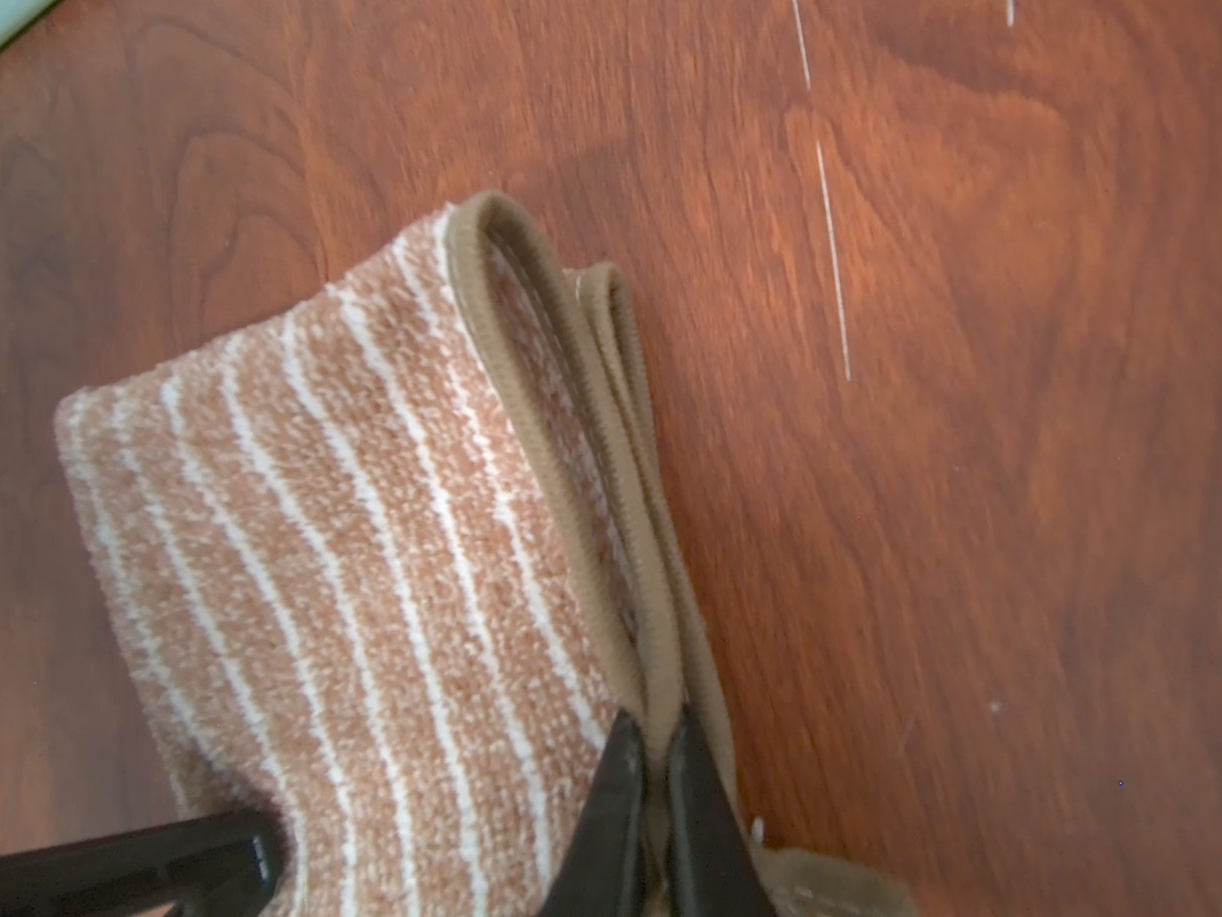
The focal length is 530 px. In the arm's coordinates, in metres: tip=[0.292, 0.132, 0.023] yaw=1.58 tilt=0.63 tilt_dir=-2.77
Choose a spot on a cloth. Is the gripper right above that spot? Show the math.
Cloth: pixel (372, 499)
Going straight down, the gripper lands at: (669, 742)
Gap right in the picture ≈ -0.059 m
Gap up in the picture ≈ 0.041 m
Picture right, in the arm's axes = (cos(yaw), sin(yaw)) = (cos(1.58), sin(1.58)) = (-0.009, 1.000)
Picture up, in the arm's axes = (-sin(yaw), cos(yaw)) = (-1.000, -0.009)
Move = gap right × picture right + gap up × picture up = -0.059 × (-0.009, 1.000) + 0.041 × (-1.000, -0.009) = (-0.040, -0.059) m
Goal = tip + move = (0.292, 0.132) + (-0.040, -0.059) = (0.252, 0.073) m
Distance to move = √((-0.040)² + (-0.059)²) = 0.071 m
Lined up (within 0.02 m)? 0.071 ≥ 0.02, so no
